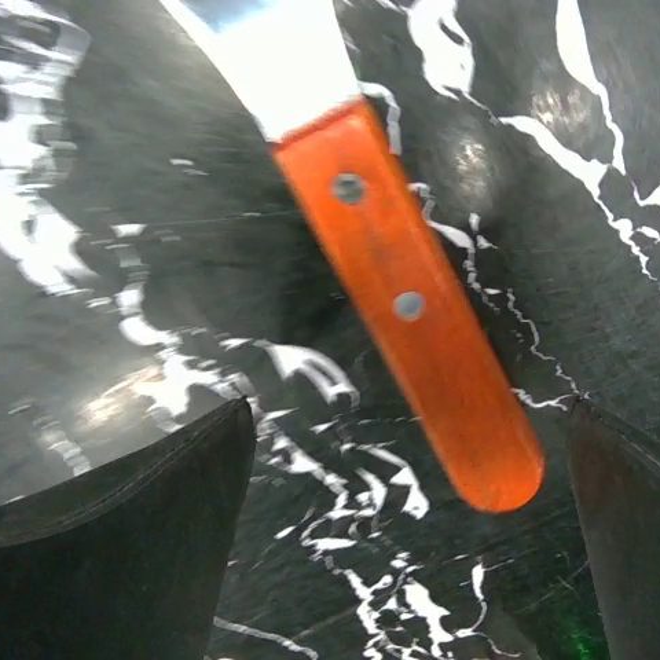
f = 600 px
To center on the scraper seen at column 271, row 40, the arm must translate left.
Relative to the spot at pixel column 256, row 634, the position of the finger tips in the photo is higher.
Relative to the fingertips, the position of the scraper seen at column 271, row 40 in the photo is higher.
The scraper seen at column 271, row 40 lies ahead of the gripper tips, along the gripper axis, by 4.5 centimetres.
